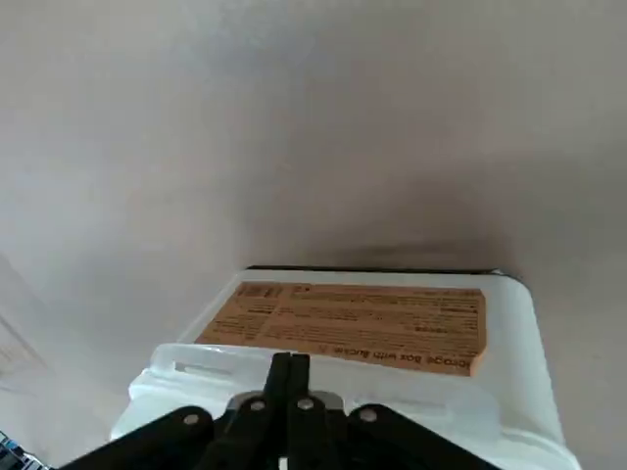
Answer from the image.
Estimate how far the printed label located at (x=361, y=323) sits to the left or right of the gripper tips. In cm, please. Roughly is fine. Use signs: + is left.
-3
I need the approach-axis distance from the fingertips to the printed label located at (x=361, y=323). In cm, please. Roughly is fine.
4
